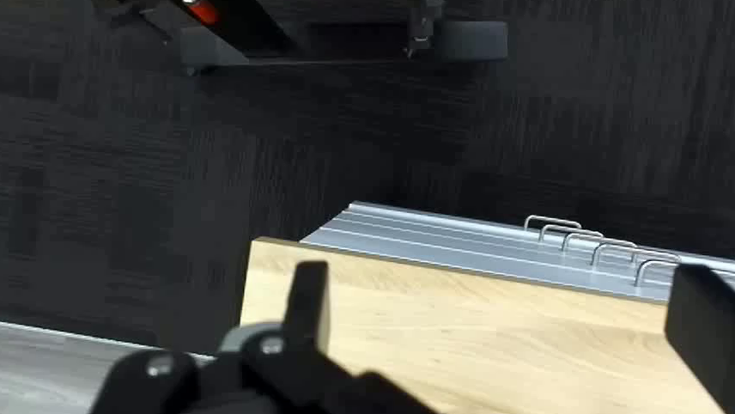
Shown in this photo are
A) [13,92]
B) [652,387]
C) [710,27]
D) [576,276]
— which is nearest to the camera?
[652,387]

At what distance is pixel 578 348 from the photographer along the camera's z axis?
1.668 ft

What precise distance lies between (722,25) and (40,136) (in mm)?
1521

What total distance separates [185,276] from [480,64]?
2.674 feet

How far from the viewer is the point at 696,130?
1359 mm

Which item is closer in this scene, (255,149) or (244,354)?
(244,354)

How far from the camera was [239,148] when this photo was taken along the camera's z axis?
1.421 m

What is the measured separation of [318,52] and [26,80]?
0.671 m

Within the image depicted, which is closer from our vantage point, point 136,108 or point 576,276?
point 576,276

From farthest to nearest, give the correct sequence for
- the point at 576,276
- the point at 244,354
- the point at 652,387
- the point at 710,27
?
the point at 710,27
the point at 576,276
the point at 652,387
the point at 244,354

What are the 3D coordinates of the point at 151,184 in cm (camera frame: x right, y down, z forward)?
(-48.8, -5.1, 143.9)

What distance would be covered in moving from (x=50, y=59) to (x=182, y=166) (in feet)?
1.235

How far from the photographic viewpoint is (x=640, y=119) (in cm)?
136.6

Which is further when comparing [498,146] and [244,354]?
[498,146]

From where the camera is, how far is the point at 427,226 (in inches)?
40.22

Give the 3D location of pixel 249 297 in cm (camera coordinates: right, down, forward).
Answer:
(-9.8, 7.5, 52.2)

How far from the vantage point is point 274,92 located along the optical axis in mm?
1410

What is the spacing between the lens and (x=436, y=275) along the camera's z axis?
0.513 meters

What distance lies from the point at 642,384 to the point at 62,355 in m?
1.387

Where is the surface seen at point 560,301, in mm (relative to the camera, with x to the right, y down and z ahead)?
(157, 77, 508)

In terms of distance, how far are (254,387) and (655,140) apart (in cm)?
142.5

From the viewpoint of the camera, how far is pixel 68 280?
4.828ft

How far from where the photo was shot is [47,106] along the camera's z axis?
1443 mm
